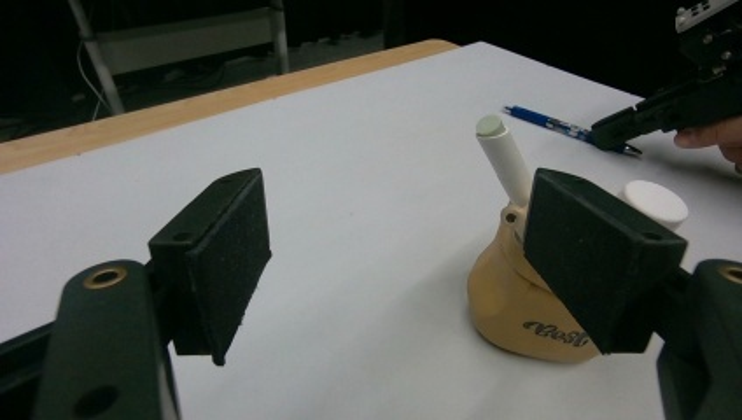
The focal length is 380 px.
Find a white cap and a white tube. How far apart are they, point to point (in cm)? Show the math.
White cap: at (644, 195), depth ≈ 16.4 cm
White tube: at (492, 133), depth ≈ 15.1 cm
Offset across the image ≈ 7.5 cm
Depth offset = 16.4 - 15.1 = 1.3 cm
Straight-line distance = sqrt(offset across the image^2 + depth offset^2) = sqrt(7.5^2 + 1.3^2) = 7.6 cm
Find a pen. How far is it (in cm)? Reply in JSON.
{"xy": [524, 114], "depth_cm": 43.7}
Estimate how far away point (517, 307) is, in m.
0.194
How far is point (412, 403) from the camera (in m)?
0.195
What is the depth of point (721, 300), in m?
0.063
